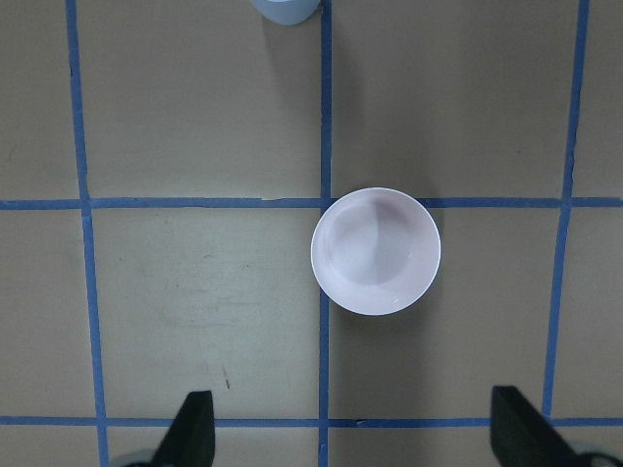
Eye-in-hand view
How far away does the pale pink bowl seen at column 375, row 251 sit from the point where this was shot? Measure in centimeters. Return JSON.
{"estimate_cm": 45.5}
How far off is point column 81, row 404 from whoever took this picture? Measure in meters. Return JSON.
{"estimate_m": 0.505}
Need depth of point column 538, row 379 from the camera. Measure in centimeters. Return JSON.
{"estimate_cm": 49.2}
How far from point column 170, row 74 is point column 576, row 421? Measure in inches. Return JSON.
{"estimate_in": 22.0}
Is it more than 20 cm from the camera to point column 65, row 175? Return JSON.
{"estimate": true}
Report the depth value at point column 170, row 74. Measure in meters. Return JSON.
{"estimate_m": 0.430}
